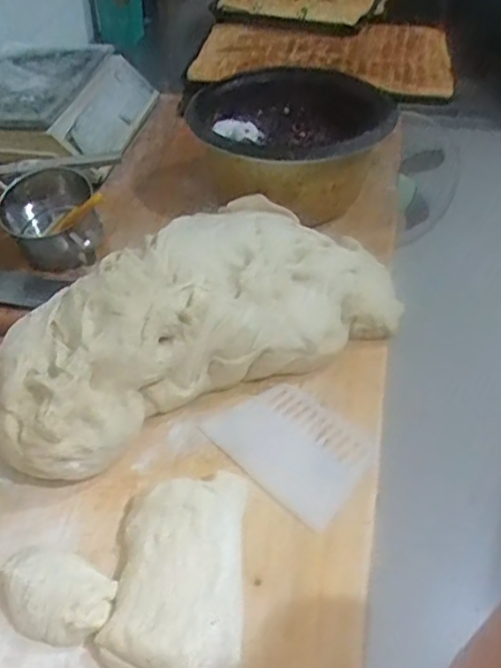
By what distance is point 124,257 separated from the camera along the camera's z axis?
712mm

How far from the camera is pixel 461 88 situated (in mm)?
1842

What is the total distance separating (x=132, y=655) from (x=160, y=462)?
0.210 meters

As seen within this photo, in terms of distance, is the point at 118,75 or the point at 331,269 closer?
the point at 331,269

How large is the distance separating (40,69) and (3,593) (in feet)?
2.838

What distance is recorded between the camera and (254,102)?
38.68 inches

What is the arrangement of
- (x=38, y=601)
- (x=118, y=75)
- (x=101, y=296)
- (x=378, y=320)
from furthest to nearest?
(x=118, y=75) → (x=378, y=320) → (x=101, y=296) → (x=38, y=601)

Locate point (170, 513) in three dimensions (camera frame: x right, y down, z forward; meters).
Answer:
(-0.076, 0.172, 0.589)

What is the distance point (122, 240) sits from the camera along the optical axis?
3.030 feet

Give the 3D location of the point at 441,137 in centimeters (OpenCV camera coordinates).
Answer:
(44.0, -45.5, 150.3)

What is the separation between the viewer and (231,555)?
0.580m

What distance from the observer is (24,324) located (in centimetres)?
70.4

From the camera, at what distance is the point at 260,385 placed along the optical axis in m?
0.749

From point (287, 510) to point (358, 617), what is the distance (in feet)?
0.403

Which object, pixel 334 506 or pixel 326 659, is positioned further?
pixel 334 506

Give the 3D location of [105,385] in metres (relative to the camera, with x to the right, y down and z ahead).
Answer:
(-0.149, 0.053, 0.632)

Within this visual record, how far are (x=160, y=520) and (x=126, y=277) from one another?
267mm

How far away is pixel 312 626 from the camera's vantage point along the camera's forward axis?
544 millimetres

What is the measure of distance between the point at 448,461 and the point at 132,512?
2.028 metres

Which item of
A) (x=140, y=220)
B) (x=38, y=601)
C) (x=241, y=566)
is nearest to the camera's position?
(x=38, y=601)

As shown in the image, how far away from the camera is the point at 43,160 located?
952mm

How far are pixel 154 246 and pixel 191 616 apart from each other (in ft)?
1.338

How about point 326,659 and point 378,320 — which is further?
point 378,320
